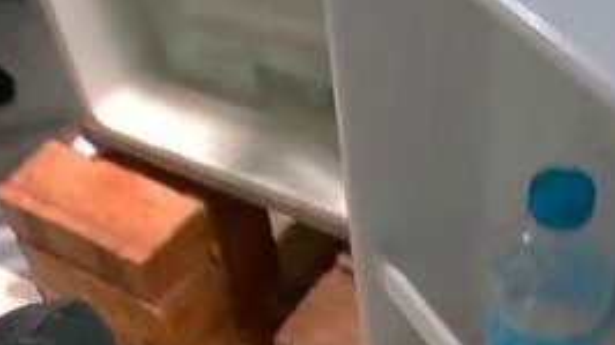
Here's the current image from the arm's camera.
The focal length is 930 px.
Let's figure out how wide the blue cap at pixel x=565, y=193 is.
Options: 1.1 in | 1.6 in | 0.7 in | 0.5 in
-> 1.1 in
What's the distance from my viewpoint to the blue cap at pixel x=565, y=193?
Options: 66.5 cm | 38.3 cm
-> 38.3 cm
